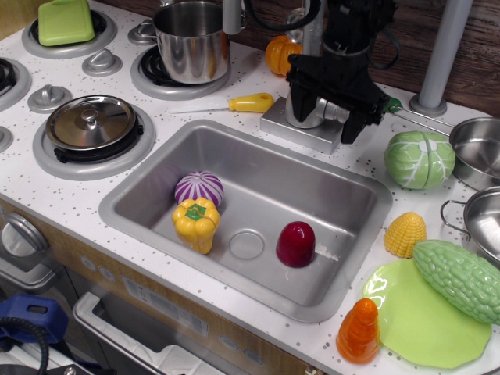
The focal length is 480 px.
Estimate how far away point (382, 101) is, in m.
0.41
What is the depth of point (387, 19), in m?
0.37
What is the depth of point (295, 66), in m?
0.44
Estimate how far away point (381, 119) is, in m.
0.43
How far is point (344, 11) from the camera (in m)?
0.36
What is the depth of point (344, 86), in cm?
41.3
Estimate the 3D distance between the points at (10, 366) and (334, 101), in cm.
33.1
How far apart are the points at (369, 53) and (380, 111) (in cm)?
5.2
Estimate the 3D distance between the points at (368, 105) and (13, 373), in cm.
33.7
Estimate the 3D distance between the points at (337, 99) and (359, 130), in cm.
3.6
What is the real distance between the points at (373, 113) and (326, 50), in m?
0.08
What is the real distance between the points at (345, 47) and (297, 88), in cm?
7.9
